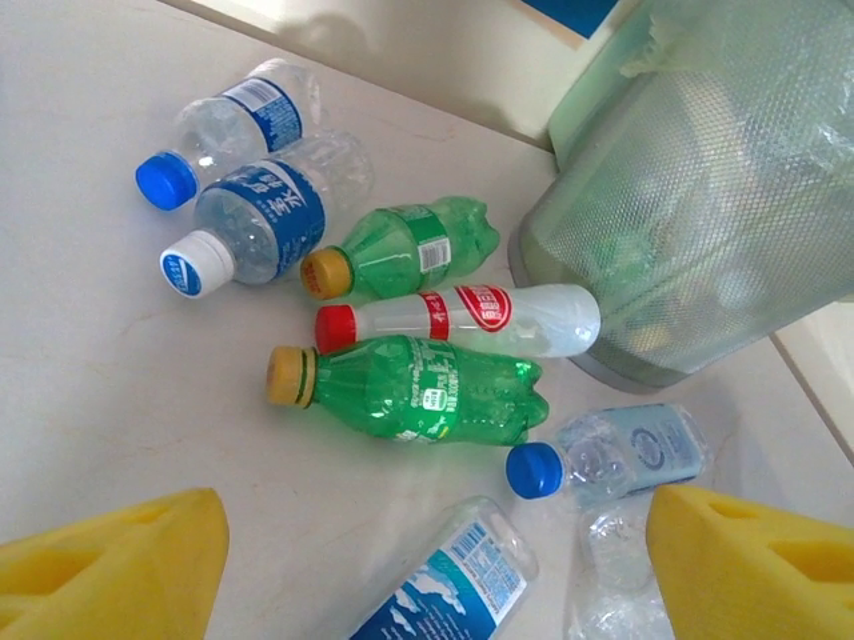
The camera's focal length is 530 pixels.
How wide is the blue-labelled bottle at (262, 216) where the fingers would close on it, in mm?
Approximately 59 mm.
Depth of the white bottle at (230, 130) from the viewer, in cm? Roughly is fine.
Approximately 32 cm.
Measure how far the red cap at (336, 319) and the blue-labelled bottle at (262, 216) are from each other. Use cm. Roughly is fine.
Approximately 7 cm.
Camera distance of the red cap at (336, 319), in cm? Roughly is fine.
Approximately 31 cm.
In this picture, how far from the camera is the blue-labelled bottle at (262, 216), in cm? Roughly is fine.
Approximately 28 cm.
